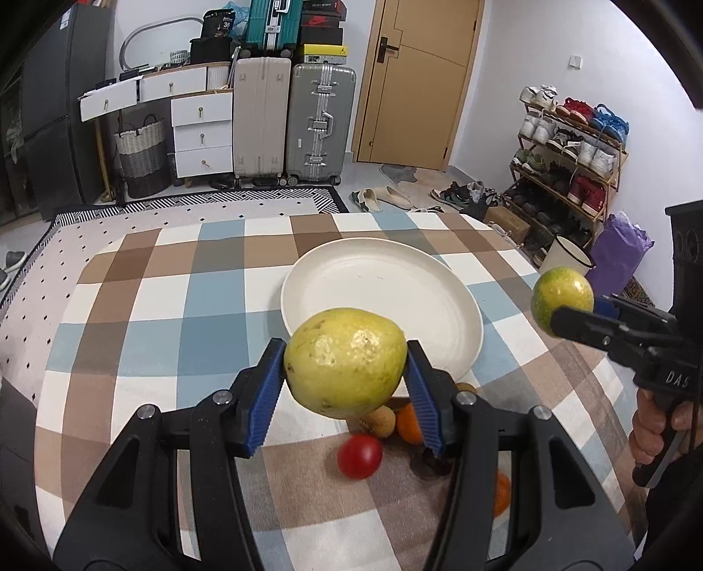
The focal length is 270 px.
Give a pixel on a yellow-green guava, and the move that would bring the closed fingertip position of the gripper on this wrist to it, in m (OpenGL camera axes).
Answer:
(345,369), offset (0.001, 0.002, 0.039)

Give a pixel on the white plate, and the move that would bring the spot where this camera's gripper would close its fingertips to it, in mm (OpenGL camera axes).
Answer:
(378, 286), offset (39, 23, -166)

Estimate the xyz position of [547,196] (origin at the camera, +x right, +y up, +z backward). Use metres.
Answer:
(1.256, 0.483, -1.262)

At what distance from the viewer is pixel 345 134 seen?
4.521ft

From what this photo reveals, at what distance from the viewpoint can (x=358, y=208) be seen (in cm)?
139.8

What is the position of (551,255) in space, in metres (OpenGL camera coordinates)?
(0.961, 0.091, -0.976)

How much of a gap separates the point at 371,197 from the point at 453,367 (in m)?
1.303

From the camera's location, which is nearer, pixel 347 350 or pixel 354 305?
pixel 347 350

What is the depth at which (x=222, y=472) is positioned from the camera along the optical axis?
0.046 metres

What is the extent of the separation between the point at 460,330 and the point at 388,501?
0.585 ft

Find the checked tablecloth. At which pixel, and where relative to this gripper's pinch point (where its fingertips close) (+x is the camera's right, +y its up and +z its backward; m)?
(198, 281), offset (-0.158, 0.028, -0.135)

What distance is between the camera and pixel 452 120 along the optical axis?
6.331ft

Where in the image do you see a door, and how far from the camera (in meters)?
(422, 84), 1.662 meters

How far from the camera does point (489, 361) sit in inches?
9.38

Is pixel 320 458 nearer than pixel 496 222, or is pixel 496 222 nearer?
pixel 320 458

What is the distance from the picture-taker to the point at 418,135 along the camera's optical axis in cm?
197.6

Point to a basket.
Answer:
(143, 158)

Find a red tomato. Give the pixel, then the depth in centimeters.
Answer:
(359, 456), 14.1 centimeters

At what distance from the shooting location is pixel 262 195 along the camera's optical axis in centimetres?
137.6

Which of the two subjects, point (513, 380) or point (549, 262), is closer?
point (513, 380)

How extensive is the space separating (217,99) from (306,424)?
1481 millimetres

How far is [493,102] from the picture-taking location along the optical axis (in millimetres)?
1568

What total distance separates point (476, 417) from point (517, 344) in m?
0.254
